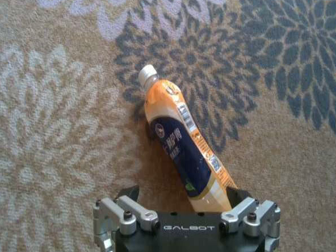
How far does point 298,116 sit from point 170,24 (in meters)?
0.29

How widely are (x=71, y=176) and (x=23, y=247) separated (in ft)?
0.28

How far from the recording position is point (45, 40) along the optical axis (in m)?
0.33

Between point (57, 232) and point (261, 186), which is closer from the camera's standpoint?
point (57, 232)

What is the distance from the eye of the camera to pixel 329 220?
308 mm

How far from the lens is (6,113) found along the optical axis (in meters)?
0.29

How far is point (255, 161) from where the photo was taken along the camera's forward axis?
0.32m

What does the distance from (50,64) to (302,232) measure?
1.556ft

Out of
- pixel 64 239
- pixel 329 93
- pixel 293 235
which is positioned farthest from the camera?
pixel 329 93

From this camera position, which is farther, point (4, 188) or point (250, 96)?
point (250, 96)

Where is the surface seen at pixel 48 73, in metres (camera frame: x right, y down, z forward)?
(-0.200, -0.066, 0.314)

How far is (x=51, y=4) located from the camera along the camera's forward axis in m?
0.35

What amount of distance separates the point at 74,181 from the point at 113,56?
6.77 inches

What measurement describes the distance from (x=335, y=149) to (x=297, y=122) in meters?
0.08

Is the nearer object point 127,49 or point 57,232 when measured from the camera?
point 57,232

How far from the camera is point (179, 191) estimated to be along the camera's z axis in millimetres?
292

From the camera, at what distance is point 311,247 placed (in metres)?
0.29

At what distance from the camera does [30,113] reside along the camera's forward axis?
29.4cm

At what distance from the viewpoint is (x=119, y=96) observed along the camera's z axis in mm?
319

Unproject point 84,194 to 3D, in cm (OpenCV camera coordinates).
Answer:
(-12.4, 7.5, 27.5)

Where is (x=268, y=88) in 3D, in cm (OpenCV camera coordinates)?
(19.9, -5.5, 36.0)

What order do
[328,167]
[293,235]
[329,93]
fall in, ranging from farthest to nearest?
[329,93], [328,167], [293,235]

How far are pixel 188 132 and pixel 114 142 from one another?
0.398ft
